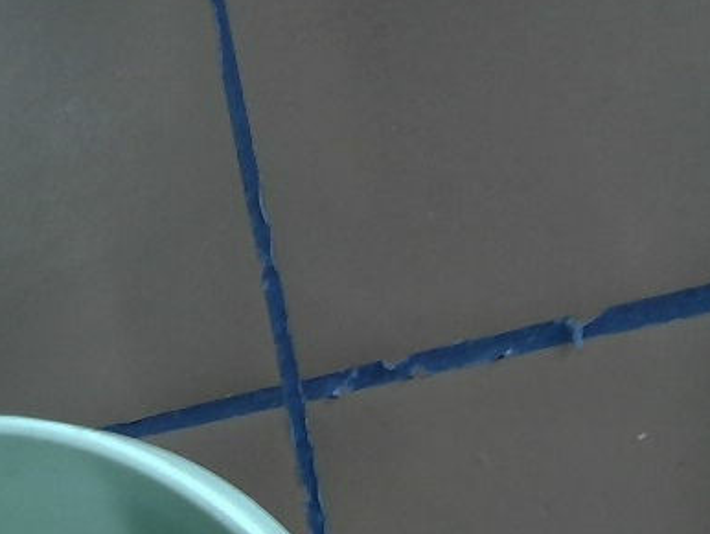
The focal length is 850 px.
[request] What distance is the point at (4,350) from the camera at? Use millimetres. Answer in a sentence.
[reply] I'd estimate 473 mm.
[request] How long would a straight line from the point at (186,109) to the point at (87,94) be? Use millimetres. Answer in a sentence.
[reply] I get 71 mm.
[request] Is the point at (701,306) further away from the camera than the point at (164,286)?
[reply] No
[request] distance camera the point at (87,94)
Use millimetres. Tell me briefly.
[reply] Around 455 mm.
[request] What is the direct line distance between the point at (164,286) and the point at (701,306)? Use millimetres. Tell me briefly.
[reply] Close to 245 mm.
